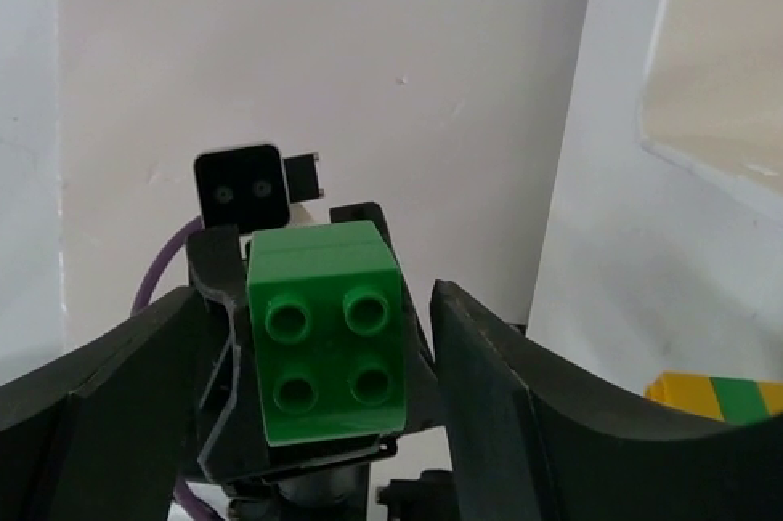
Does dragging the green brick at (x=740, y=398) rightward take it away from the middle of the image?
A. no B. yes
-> B
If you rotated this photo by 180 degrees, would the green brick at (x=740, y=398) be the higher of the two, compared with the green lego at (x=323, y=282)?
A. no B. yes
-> B
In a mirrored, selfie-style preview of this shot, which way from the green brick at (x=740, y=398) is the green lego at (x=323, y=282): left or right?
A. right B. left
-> A
